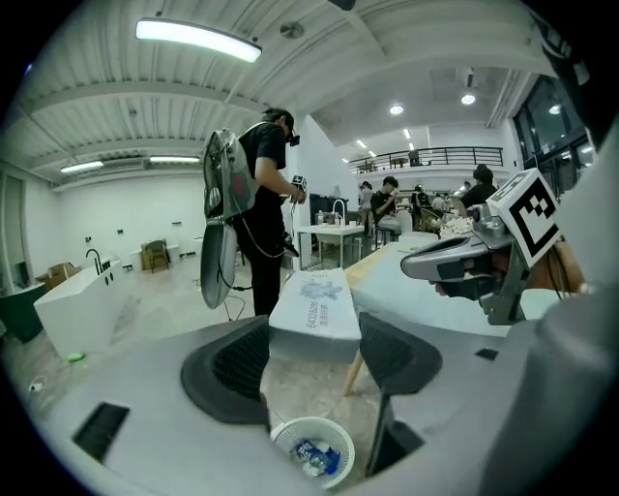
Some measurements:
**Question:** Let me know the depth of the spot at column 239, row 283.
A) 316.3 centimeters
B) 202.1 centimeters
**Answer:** B

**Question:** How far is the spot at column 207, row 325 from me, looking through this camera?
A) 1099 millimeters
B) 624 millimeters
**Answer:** A

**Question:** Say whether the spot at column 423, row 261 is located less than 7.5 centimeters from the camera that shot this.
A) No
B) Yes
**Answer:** A

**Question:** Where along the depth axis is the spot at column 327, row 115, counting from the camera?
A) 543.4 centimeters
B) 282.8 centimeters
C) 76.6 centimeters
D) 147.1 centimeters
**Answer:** A

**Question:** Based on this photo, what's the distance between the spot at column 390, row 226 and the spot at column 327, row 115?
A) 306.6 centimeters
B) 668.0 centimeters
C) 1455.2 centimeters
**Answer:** B

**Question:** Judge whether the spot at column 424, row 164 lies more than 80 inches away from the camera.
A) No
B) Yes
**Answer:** B

